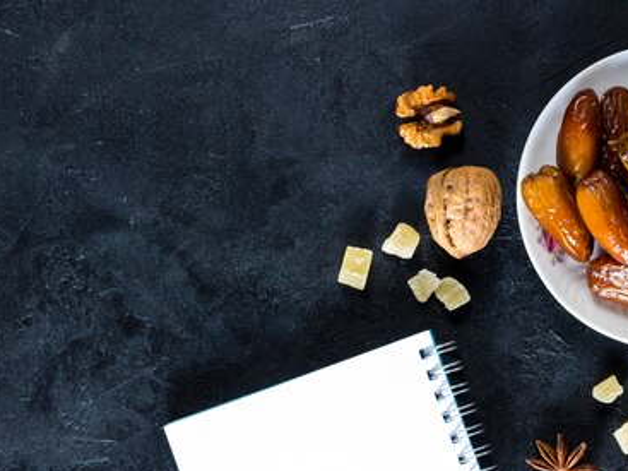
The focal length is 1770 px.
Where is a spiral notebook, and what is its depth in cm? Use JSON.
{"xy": [334, 470], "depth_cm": 79.0}
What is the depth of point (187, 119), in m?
0.83
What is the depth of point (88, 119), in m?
0.83
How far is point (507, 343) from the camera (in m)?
0.82
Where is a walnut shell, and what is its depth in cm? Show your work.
Location: (462, 209)
Edges: (457, 257), (468, 166)
Size in pixels = sqrt((468 - 457)^2 + (257 - 166)^2) = 92 px
Actual size: about 4.1 cm
Depth = focal length * actual size / size in pixels = 1770 * 4.1 / 92 = 78.9 cm
